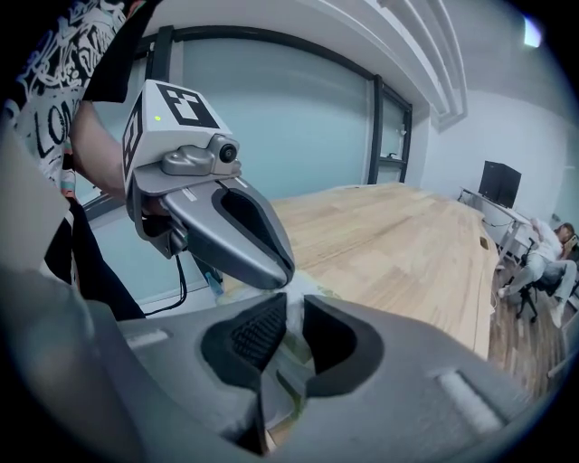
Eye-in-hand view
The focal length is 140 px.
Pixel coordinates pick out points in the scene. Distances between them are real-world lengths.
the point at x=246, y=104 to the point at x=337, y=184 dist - 0.99 meters
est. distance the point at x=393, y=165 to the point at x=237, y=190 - 2.21 meters
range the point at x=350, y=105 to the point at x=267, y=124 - 0.81 meters
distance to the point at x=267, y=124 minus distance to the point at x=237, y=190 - 0.62 meters
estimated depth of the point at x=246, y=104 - 0.63 meters
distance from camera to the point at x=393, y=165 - 1.56 meters
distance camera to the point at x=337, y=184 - 1.24 meters
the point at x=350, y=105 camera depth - 0.92 meters
